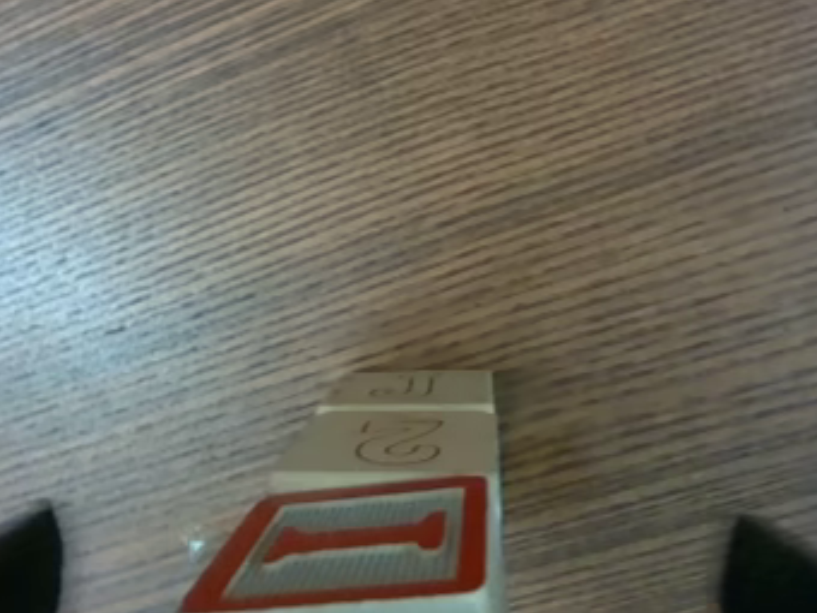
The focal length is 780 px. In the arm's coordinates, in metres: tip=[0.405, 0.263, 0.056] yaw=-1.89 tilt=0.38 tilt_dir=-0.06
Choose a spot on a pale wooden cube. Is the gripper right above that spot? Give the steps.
Pale wooden cube: at (368, 390)
Where the gripper would land: (389, 551)
Offset right in the image: about -0.010 m
Offset up in the image: about 0.008 m
Image right, in the arm's axes = (cos(yaw), sin(yaw)) = (cos(-1.89), sin(-1.89)) = (-0.314, -0.949)
Image up, in the arm's axes = (-sin(yaw), cos(yaw)) = (0.949, -0.314)
Move = offset right * image right + offset up * image up = -0.010 * (-0.314, -0.949) + 0.008 * (0.949, -0.314) = (0.011, 0.007) m
Target = tip + move = (0.405, 0.263) + (0.011, 0.007) = (0.416, 0.270) m
Length of the move = sqrt(0.011^2 + 0.007^2) = 0.013 m
Lined up (within 0.02 m)? 0.013 < 0.02, so yes
